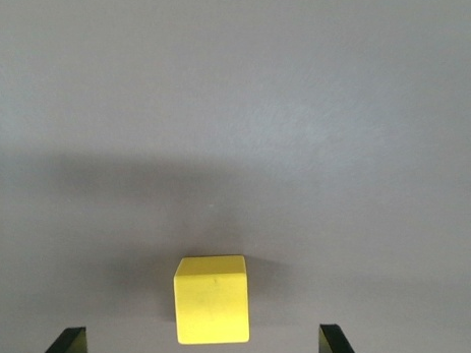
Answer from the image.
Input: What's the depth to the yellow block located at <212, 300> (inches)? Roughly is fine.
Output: 10 inches
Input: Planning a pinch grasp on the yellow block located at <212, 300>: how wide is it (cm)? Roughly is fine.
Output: 5 centimeters
